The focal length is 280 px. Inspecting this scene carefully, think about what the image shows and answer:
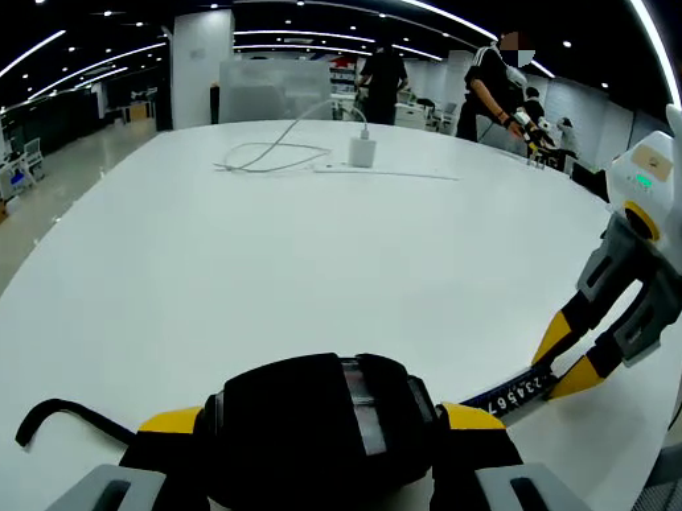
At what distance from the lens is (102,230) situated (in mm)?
271

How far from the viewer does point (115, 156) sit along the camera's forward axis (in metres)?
2.999

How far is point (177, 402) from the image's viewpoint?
12.9cm

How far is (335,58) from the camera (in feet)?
17.007

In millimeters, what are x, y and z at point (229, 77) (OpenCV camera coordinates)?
(-425, -717, 878)

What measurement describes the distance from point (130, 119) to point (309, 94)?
4.987 meters

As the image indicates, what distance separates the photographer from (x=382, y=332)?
0.644 ft

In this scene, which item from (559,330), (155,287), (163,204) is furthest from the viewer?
(163,204)

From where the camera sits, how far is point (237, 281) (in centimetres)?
22.2

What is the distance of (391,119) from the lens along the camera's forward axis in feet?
8.733

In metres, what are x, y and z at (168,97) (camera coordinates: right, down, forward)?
(-3.019, -2.953, 3.735)

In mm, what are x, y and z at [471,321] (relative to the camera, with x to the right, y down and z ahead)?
(111, 54, 214)

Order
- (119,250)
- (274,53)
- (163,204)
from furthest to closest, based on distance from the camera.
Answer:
(274,53), (163,204), (119,250)

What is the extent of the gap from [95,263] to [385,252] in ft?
1.038

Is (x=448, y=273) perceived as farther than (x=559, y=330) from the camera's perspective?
Yes

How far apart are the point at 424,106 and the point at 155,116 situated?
510.5cm

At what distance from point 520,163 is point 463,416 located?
1.342 metres

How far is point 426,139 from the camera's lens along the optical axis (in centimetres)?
94.3

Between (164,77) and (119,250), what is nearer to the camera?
(119,250)

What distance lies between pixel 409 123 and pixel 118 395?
4146 mm

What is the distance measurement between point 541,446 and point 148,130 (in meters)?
5.684

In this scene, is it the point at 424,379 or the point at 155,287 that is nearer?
the point at 424,379

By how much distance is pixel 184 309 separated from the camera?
0.190m
